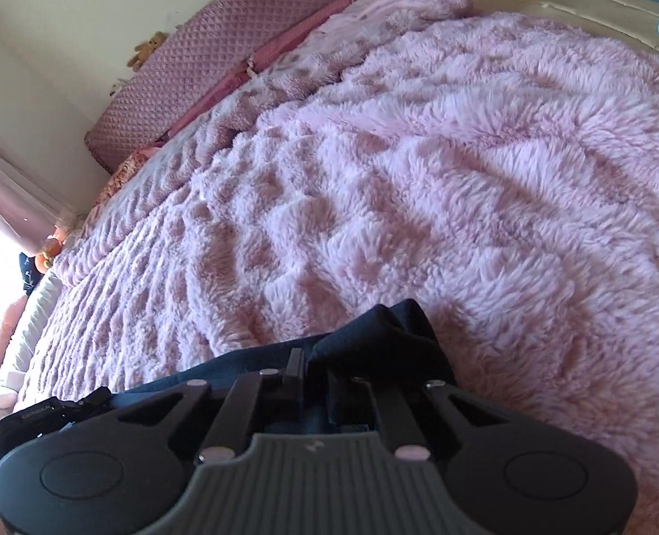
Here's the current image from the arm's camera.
Verify: point <539, 91> has smaller depth from the camera than point <68, 331>. Answer yes or no.
Answer:
yes
i need the depth for point <149, 243>
Answer:
approximately 0.559 meters
please estimate depth for point <475, 151>
Answer:
approximately 0.188 meters
By how much does the camera's distance to point <96, 139> exceed its distance to point <223, 157>?
Answer:
approximately 1.062 meters
Depth reading at point <497, 311>?
Answer:
approximately 0.130 meters
Work out how far point <539, 91> is from point <497, 311>.
Answer:
approximately 0.150 meters
